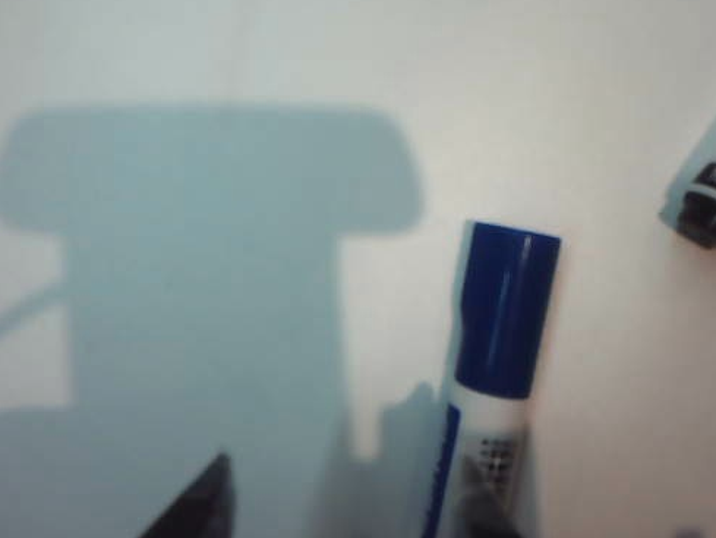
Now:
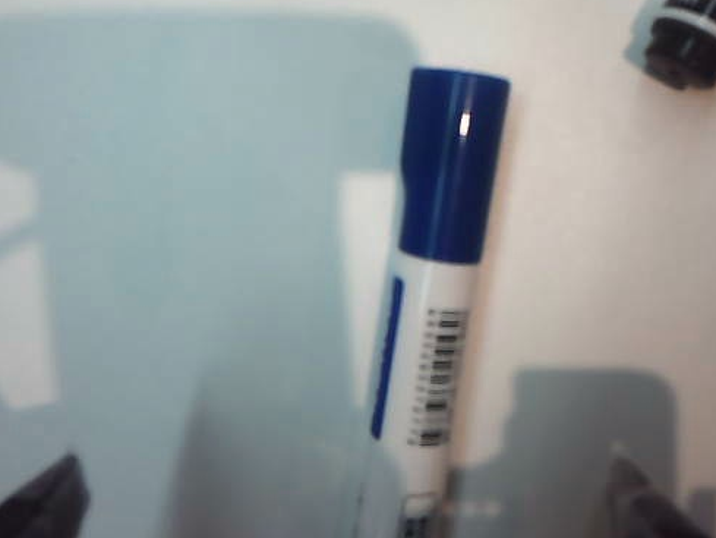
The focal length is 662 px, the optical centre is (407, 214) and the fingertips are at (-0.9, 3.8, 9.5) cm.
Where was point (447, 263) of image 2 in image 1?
[500, 397]
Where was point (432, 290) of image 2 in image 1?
[486, 422]
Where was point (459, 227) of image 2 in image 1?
[511, 365]
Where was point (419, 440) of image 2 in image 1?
out of view
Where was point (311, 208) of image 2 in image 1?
[374, 335]
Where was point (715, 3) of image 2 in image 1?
out of view
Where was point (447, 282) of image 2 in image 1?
[499, 414]
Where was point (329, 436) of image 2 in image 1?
out of view
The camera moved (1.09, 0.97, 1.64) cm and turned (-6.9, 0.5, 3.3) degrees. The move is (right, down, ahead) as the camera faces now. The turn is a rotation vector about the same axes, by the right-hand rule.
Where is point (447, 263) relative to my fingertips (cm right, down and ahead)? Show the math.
Same point in image 1: (500, 397)
Lens distortion: small
Corrected for the turn = (500, 397) rotated by (6.9, -0.5, -3.3) degrees = (500, 308)
Parallax in x = 500 − 447 = 53 px
Pixels from centre = 500 − 407 = 93 px
Depth = (focal length × move right − pixels from centre × move ahead) / parallax = (662 × 1.09 − 93 × 1.64) / 53 = (721.58 − 152.52) / 53 = 569.06 / 53 = 10.7 cm
Right of the camera = (x − centre x) × depth / focal length = (447 − 407) × 10.7 / 662 = 0.6 cm
Down from the camera = (y − centre y) × depth / focal length = (263 − 214) × 10.7 / 662 = 0.8 cm
Offset = (right, down, depth) − fingertips = (0.6, 0.8, 10.7) − (-0.9, 3.8, 9.5) = (1.5, -3.0, 1.2) cm
Is that point where the fingertips would close? no
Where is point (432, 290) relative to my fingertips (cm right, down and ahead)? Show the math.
Same point in image 1: (486, 422)
Lens distortion: small
Corrected for the turn = (486, 422) rotated by (6.9, -0.5, -3.3) degrees = (487, 333)
Parallax in x = 487 − 432 = 55 px
Pixels from centre = 487 − 407 = 80 px
Depth = (focal length × move right − pixels from centre × move ahead) / parallax = (662 × 1.09 − 80 × 1.64) / 55 = (721.58 − 131.2) / 55 = 590.38 / 55 = 10.7 cm
Right of the camera = (x − centre x) × depth / focal length = (432 − 407) × 10.7 / 662 = 0.4 cm
Down from the camera = (y − centre y) × depth / focal length = (290 − 214) × 10.7 / 662 = 1.2 cm
Offset = (right, down, depth) − fingertips = (0.4, 1.2, 10.7) − (-0.9, 3.8, 9.5) = (1.3, -2.6, 1.2) cm
Is that point where the fingertips would close? no
